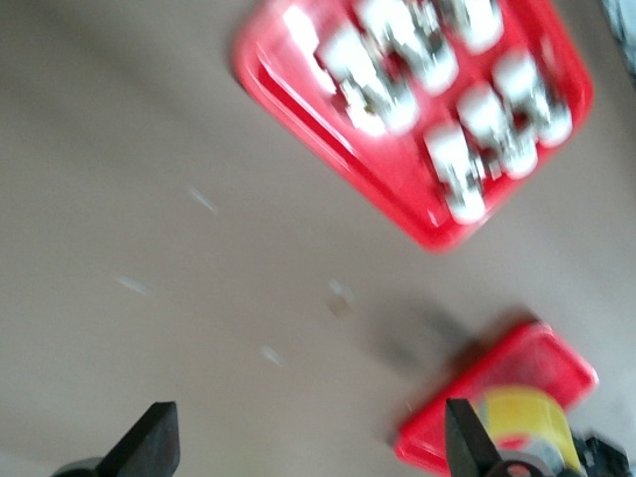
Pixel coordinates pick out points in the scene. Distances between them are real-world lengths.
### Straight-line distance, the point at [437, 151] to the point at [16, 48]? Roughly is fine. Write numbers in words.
Thirty-nine centimetres

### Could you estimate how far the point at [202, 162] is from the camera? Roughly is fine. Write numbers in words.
Forty-five centimetres

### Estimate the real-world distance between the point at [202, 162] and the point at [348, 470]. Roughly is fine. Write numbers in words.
Sixty-one centimetres

